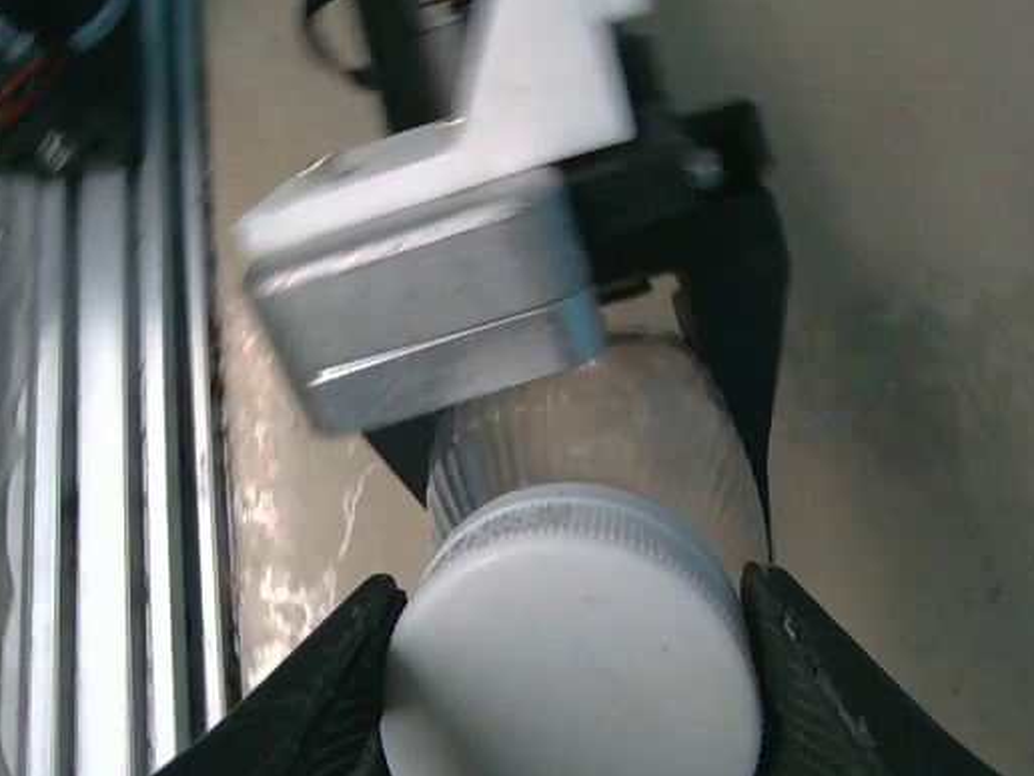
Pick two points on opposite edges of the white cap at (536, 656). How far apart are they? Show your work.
True size ≈ 3.7 cm
Edge pixels: (389, 656), (748, 656)
Apparent size = 748 − 389 = 359 px
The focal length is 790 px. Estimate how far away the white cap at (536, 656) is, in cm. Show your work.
Depth = focal length × true size ÷ apparent size = 790 × 3.7 ÷ 359 = 8.1 cm
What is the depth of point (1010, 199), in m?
0.381
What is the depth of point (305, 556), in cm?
33.2
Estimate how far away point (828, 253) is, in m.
0.373
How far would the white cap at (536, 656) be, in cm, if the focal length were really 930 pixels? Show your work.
Depth = focal length × true size ÷ apparent size = 930 × 3.7 ÷ 359 = 9.6 cm
